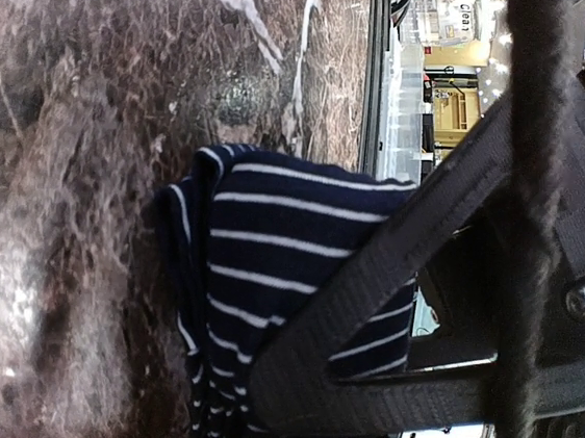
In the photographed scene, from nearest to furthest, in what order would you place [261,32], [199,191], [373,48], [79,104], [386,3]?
1. [79,104]
2. [199,191]
3. [261,32]
4. [373,48]
5. [386,3]

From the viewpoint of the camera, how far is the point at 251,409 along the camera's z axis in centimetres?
6.6

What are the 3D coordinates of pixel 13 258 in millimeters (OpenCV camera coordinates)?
(-38, 5, 38)

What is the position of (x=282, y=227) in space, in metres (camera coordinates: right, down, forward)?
(-0.002, 0.001, 0.063)

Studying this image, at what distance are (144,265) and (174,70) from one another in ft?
0.13

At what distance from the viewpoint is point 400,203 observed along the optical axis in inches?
2.53

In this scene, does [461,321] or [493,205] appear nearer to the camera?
[493,205]

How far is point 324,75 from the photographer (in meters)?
0.15

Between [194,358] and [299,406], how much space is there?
0.03 meters

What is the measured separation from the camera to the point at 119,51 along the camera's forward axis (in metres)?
0.05

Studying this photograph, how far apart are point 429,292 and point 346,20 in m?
0.15

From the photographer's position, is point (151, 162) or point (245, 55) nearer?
point (151, 162)

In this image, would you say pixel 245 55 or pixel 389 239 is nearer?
pixel 389 239

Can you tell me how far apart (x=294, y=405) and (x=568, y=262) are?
0.190 ft

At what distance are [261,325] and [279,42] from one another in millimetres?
88

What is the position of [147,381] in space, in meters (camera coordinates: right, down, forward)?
(-0.029, 0.032, 0.063)

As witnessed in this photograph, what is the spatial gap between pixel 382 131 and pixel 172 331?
0.799 feet

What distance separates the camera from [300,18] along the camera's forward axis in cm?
12.1

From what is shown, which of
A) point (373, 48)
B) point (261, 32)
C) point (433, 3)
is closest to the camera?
point (261, 32)

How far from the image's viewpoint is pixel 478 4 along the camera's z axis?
1.824ft

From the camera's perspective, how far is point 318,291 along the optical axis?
0.06 meters

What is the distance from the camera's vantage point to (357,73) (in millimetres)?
201

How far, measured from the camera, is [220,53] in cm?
7.9
